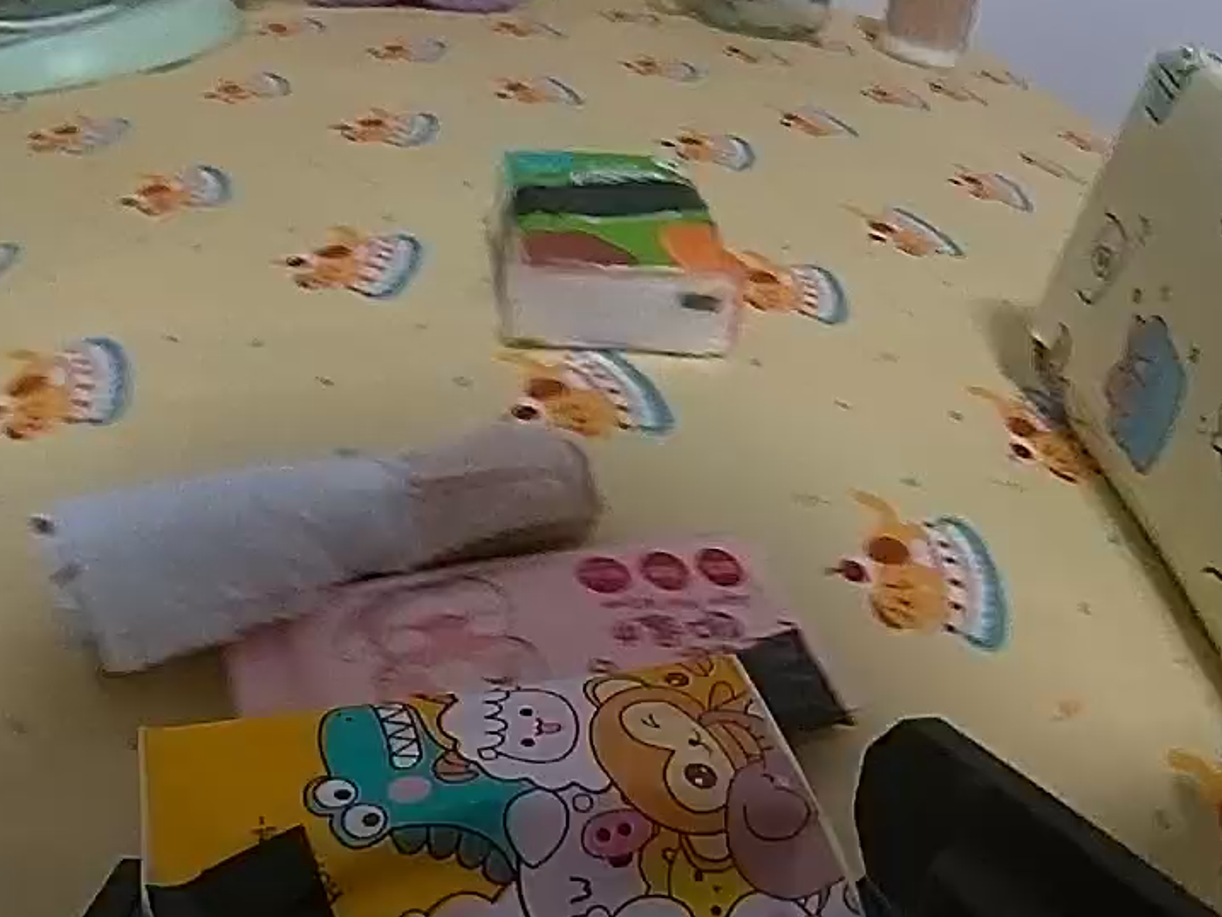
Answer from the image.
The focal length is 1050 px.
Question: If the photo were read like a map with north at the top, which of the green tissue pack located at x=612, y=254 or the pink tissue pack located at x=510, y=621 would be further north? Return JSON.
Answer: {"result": "the green tissue pack"}

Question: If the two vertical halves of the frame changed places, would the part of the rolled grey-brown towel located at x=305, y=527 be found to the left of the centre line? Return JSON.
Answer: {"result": "no"}

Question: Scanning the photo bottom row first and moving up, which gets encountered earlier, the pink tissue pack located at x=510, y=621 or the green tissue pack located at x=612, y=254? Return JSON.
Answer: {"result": "the pink tissue pack"}

